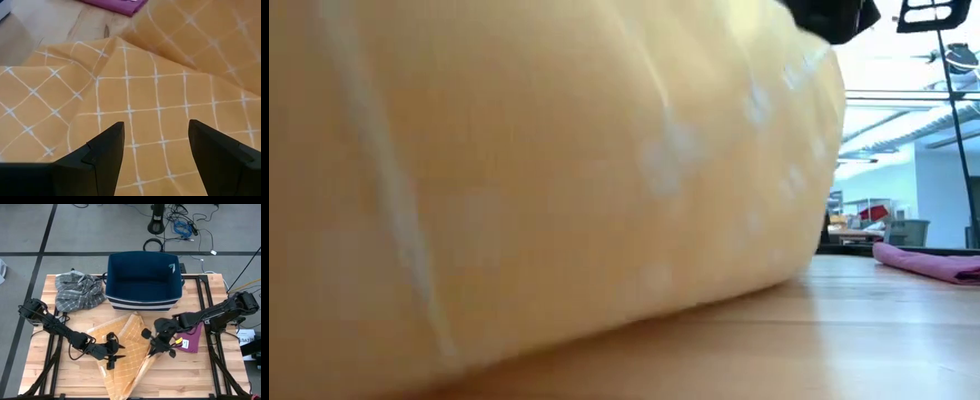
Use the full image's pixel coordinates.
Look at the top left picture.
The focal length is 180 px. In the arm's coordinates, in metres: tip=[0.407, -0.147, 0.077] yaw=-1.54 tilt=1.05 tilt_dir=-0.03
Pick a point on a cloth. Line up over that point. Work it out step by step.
Cloth: pixel (156, 92)
Where the gripper would land: (144, 172)
Gap right in the image ≈ 0.017 m
Gap up in the image ≈ 0.099 m
Image right, in the arm's axes = (cos(yaw), sin(yaw)) = (cos(-1.54), sin(-1.54)) = (0.031, -1.000)
Image up, in the arm's axes = (-sin(yaw), cos(yaw)) = (1.000, 0.031)
Move = gap right × image right + gap up × image up = 0.017 × (0.031, -1.000) + 0.099 × (1.000, 0.031) = (0.100, -0.014) m
Target = tip + move = (0.407, -0.147) + (0.100, -0.014) = (0.507, -0.161) m
Distance to move = √(0.100² + (-0.014)²) = 0.101 m
Already lined up (within 0.02 m)? 0.101 ≥ 0.02, so no
